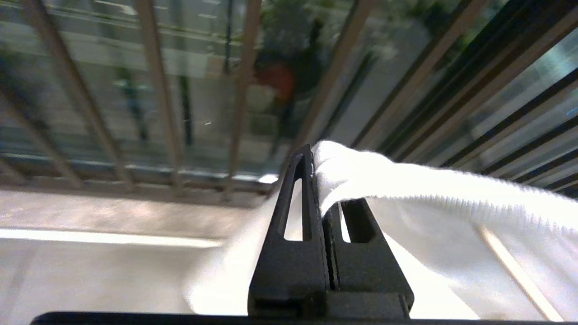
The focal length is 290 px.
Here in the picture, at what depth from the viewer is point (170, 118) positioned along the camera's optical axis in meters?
0.57

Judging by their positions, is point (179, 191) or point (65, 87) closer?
point (65, 87)

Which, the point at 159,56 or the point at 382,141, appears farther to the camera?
the point at 382,141

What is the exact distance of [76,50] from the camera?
44.0 cm

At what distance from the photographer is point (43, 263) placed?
960mm

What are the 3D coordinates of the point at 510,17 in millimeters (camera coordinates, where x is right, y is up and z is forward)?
(316, 211, 410)

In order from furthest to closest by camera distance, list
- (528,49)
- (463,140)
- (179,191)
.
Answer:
(179,191)
(463,140)
(528,49)

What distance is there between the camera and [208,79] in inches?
19.49

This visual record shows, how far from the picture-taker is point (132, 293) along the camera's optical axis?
38.84 inches

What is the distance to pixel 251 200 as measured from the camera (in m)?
0.91

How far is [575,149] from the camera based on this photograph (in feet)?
2.15

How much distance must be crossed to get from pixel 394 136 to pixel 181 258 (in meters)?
0.85

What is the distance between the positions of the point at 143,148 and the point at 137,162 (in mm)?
77

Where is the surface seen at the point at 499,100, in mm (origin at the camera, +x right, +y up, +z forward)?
(387, 120, 530)

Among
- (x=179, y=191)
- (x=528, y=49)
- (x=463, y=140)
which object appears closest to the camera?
(x=528, y=49)

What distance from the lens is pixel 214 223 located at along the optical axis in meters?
0.89

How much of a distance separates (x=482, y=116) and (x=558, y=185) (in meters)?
0.45

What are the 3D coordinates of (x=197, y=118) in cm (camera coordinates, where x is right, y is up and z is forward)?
(-18.1, 9.5, 58.6)

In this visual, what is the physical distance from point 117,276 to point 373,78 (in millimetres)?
1024

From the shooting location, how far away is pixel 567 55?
17.43 inches

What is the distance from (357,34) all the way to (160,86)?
334 mm

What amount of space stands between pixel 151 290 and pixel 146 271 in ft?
0.22
